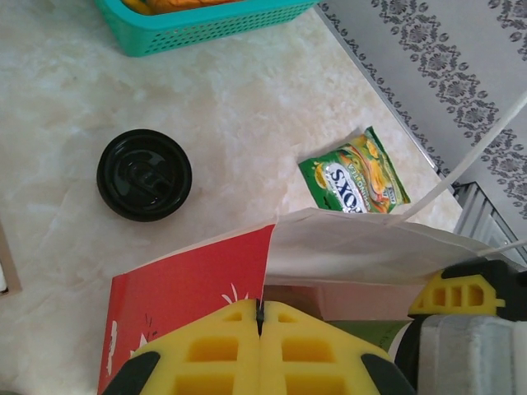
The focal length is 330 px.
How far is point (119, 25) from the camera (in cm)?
31.9
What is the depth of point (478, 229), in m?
0.63
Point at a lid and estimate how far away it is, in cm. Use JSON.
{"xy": [143, 170], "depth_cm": 33.0}
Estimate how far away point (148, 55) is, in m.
0.39
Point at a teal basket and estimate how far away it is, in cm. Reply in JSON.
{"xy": [211, 18], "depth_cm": 31.4}
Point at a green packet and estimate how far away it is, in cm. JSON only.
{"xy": [354, 178], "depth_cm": 45.5}
